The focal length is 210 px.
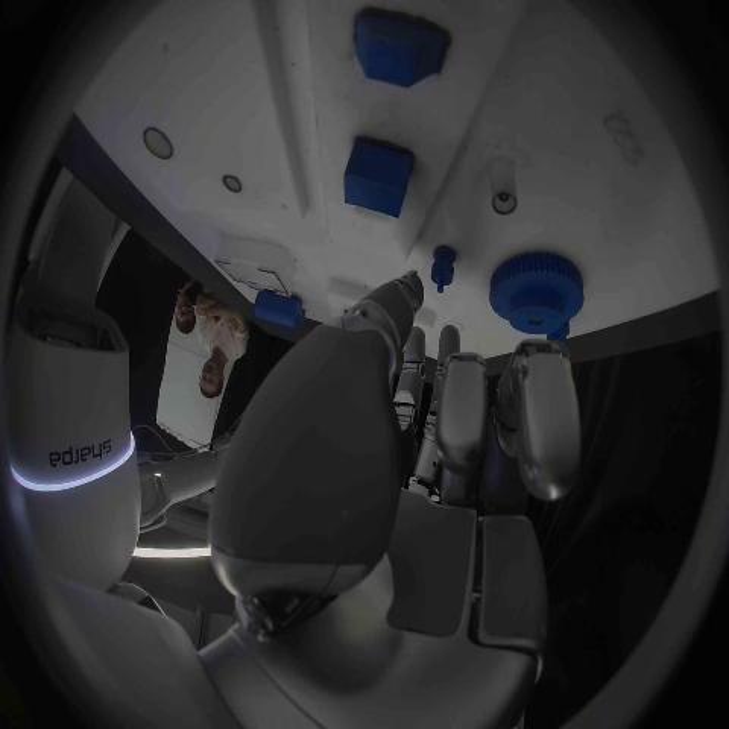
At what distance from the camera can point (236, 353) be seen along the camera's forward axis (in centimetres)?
125.7

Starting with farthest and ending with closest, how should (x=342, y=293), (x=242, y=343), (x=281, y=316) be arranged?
(x=242, y=343) → (x=281, y=316) → (x=342, y=293)

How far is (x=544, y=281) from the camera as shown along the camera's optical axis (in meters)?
0.08

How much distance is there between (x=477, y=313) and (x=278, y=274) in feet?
0.56

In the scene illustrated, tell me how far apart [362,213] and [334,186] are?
1.8 centimetres

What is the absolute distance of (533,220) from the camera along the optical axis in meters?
0.07

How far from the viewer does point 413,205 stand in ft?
0.26

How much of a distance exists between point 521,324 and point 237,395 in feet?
5.48

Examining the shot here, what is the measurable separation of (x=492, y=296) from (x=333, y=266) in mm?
124

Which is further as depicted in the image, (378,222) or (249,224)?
(249,224)

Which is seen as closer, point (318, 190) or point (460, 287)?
point (318, 190)

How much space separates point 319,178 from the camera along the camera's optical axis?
8.6 cm

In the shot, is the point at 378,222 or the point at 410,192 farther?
the point at 378,222

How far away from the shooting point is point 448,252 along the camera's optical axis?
0.355 ft

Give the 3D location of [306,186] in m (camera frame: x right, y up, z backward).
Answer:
(-0.033, 0.076, -0.091)

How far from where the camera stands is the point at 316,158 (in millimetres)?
76

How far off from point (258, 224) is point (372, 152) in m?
0.11

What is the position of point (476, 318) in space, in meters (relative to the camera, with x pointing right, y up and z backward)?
(0.098, 0.034, -0.169)

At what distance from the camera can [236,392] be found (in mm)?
1368

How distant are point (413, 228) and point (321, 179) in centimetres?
5.1

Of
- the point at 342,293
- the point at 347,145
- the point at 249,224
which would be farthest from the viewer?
the point at 342,293

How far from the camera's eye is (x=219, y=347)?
4.010 feet

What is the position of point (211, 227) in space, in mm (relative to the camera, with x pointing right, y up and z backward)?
(-136, 97, -133)
